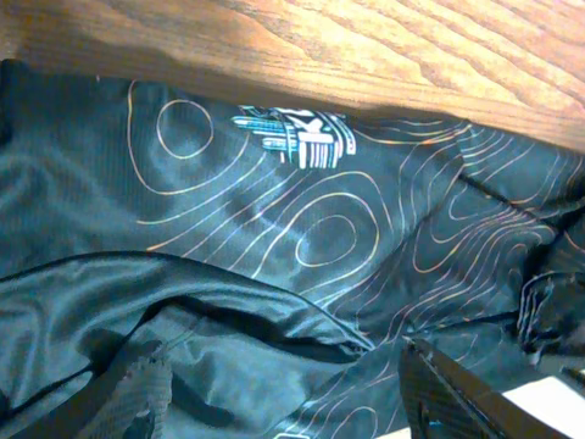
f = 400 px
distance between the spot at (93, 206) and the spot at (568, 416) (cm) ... 50.6
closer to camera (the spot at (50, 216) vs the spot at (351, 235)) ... spot at (50, 216)
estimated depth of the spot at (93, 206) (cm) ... 16.4
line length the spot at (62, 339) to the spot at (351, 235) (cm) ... 15.0
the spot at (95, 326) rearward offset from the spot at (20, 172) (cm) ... 3.0
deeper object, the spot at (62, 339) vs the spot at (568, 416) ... spot at (568, 416)
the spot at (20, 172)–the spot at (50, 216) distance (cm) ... 2.0
